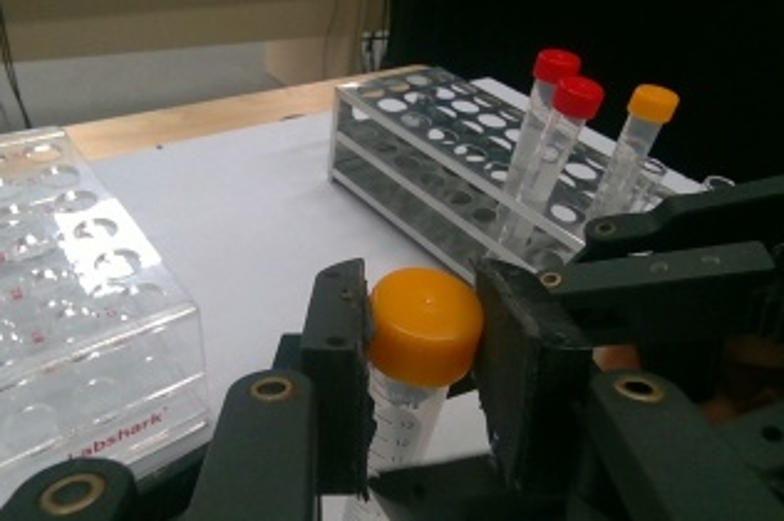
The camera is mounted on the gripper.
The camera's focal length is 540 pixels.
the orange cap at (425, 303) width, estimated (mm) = 17
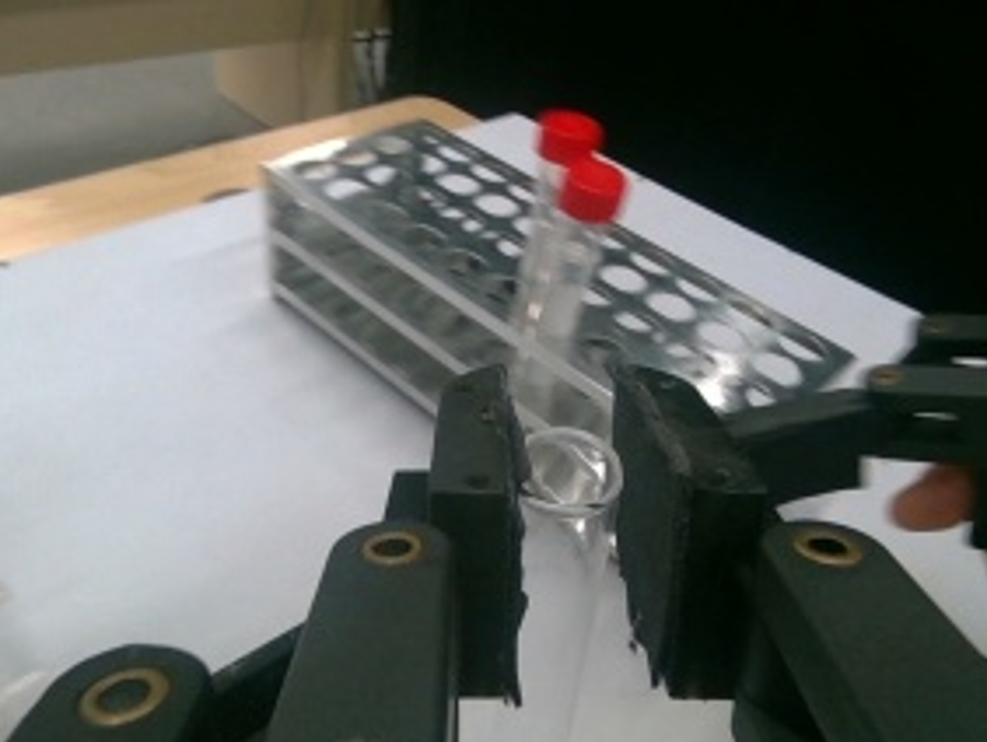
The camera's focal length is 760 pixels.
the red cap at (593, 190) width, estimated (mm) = 18
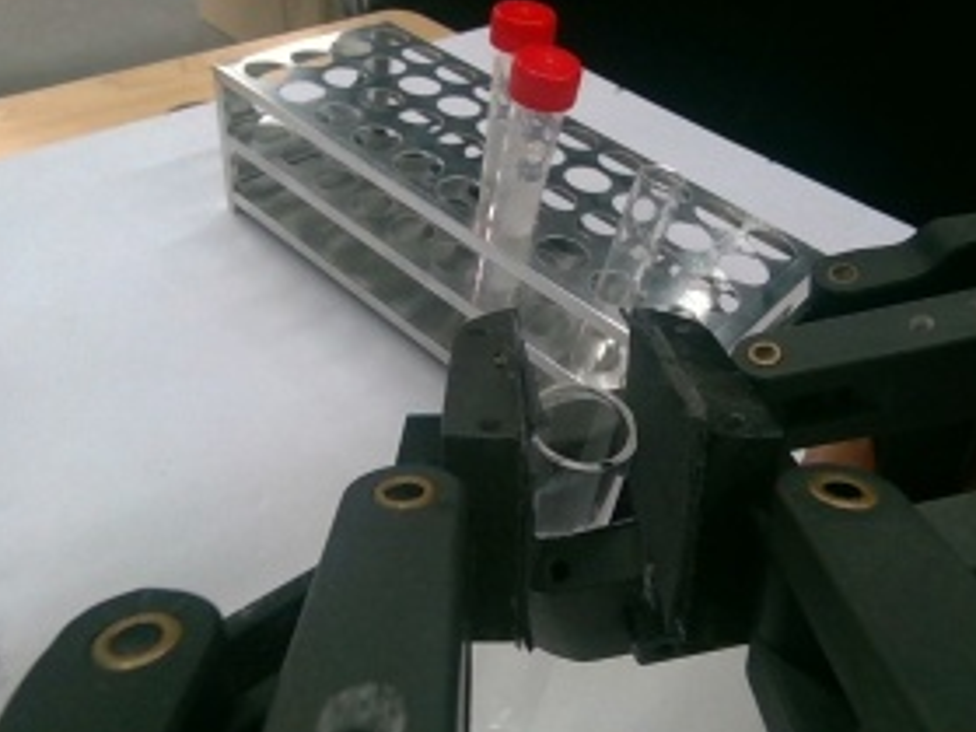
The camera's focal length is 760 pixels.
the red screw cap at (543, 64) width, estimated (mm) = 19
